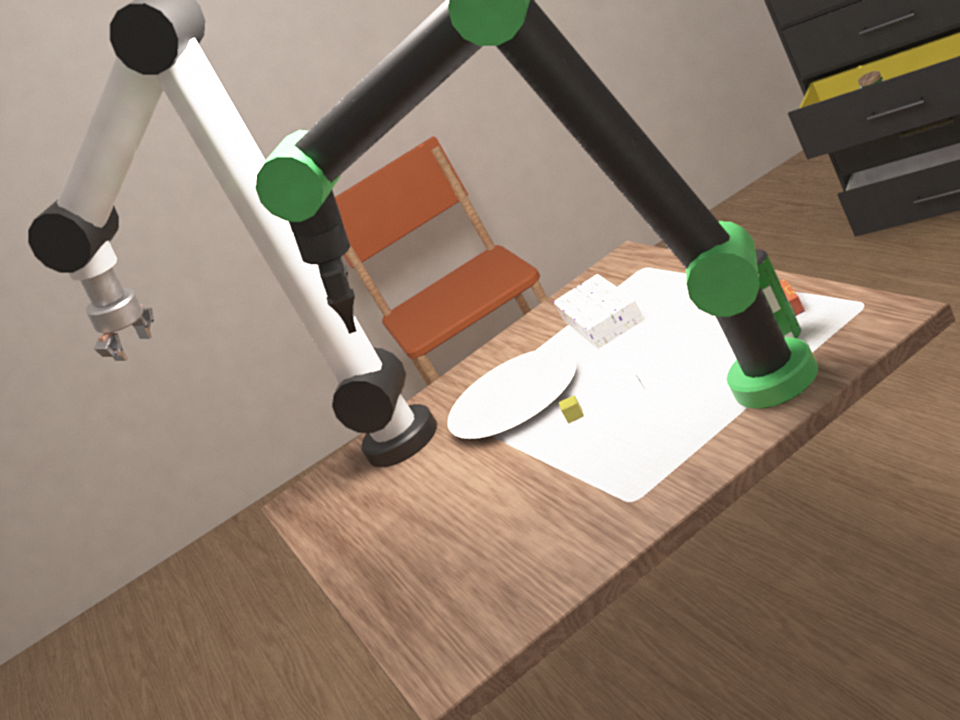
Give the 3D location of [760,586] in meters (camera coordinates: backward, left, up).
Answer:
(-2.447, -0.586, -0.473)

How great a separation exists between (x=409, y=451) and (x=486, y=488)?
240mm

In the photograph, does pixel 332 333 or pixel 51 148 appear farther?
pixel 51 148

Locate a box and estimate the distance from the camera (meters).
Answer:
(599, 311), 1.919 meters

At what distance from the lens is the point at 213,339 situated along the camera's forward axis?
390.5cm

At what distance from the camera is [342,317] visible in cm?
155.4

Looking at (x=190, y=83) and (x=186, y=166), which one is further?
(x=186, y=166)

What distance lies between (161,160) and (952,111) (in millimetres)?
2329

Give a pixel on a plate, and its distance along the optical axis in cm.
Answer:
(512, 393), 191.4 cm

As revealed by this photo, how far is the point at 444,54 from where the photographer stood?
4.482 ft

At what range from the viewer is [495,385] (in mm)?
1962

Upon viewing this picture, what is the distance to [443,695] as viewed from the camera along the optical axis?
1.350 meters

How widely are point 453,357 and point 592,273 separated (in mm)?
2004

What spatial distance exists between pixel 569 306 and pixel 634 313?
0.141 metres

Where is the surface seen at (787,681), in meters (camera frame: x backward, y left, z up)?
(-2.192, -0.575, -0.602)

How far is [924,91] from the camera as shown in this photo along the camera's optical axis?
3.056 meters

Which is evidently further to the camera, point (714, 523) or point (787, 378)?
point (714, 523)

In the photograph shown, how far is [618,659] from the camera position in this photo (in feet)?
8.127

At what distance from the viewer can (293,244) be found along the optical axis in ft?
5.849
